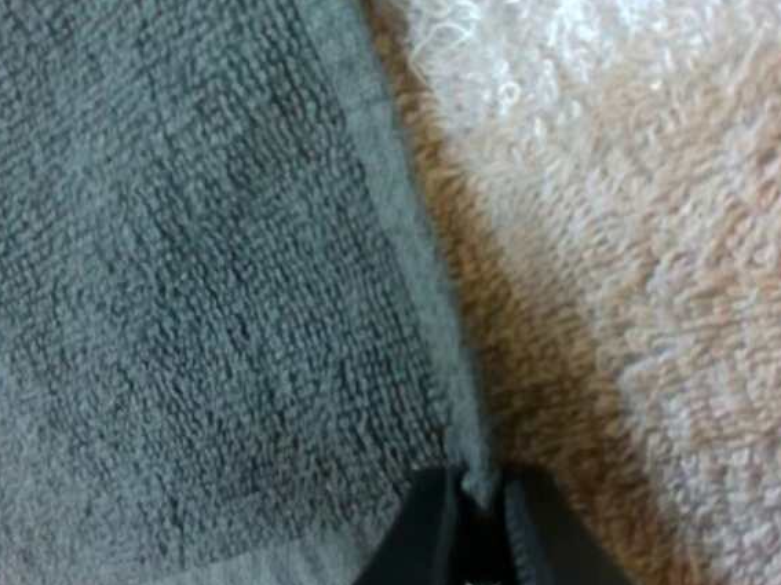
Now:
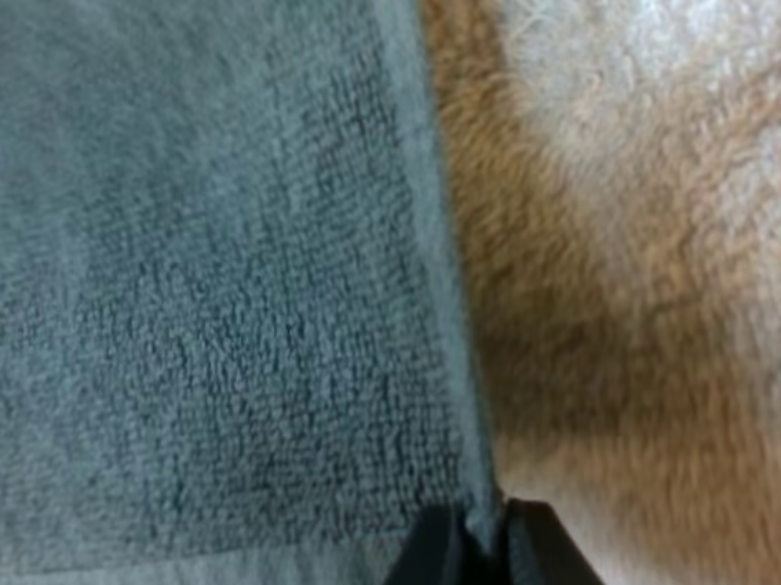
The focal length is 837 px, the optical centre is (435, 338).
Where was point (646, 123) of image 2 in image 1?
[582, 137]
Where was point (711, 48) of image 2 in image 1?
[648, 40]
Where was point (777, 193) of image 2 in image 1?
[752, 211]
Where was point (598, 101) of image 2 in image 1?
[523, 115]
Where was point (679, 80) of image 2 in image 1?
[615, 81]
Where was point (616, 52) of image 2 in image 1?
[534, 56]
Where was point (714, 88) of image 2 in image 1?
[657, 88]
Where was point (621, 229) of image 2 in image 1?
[569, 267]
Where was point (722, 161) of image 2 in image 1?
[680, 177]
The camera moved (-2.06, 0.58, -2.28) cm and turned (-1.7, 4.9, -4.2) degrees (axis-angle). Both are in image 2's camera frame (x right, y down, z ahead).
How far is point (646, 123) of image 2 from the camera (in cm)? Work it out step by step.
Match in image 1: (582, 137)
Lens distortion: small
With the camera's turn undone = (582, 137) rotated by (1.7, -4.9, 4.2) degrees = (525, 122)
Disparity in x = 525 - 646 = -121 px
Pixels from centre = 525 - 435 = 90 px
Depth = (focal length * move right - pixels from centre * move ahead) / disparity = (837 * (-2.06) - 90 * (-2.28)) / (-121) = (-1724.22 - (-205.2)) / (-121) = -1519.02 / (-121) = 12.6 cm
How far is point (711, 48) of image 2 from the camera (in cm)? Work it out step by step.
Match in image 1: (648, 40)
Lens distortion: small
With the camera's turn undone = (648, 40) rotated by (1.7, -4.9, 4.2) degrees = (597, 31)
Disparity in x = 597 - 711 = -114 px
Pixels from centre = 597 - 435 = 162 px
Depth = (focal length * move right - pixels from centre * move ahead) / disparity = (837 * (-2.06) - 162 * (-2.28)) / (-114) = (-1724.22 - (-369.36)) / (-114) = -1354.86 / (-114) = 11.9 cm
